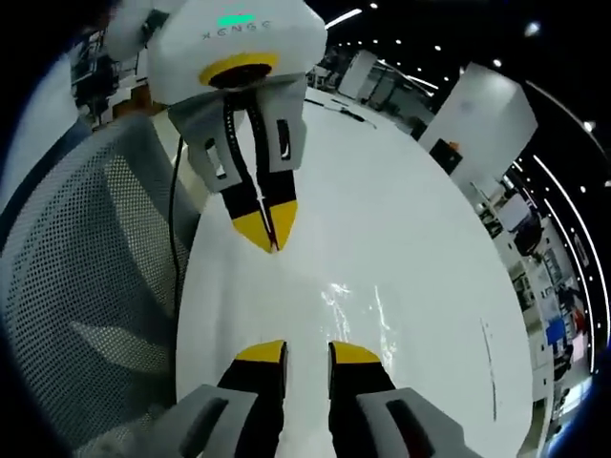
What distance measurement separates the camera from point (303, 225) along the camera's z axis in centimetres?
27.8

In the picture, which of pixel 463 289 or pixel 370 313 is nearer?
pixel 370 313

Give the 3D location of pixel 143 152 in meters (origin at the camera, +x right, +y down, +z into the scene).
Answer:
(-0.162, -0.090, 0.136)

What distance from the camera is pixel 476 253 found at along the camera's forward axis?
43.8cm

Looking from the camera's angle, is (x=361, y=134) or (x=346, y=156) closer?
(x=346, y=156)

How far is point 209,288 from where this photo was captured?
0.618 ft

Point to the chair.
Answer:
(86, 268)

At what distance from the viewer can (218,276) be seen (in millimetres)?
200

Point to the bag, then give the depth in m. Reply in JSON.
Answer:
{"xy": [355, 304], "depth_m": 0.235}

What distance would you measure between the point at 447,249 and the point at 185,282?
1.629 ft

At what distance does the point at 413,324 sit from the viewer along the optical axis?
9.53 inches

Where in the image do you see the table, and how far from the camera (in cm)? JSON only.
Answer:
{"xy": [429, 219], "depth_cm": 42.3}

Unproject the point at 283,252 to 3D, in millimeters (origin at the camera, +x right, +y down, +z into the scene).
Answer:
(-27, 12, 244)

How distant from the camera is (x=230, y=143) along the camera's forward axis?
10.6 cm

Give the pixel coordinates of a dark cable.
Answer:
[173, 191]

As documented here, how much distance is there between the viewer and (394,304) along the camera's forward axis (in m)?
0.252

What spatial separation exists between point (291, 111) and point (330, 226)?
0.674ft

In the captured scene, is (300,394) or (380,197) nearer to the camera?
(300,394)

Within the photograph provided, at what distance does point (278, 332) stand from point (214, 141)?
17.8 centimetres

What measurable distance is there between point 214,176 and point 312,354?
0.613ft

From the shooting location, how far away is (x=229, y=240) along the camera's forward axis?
227 mm
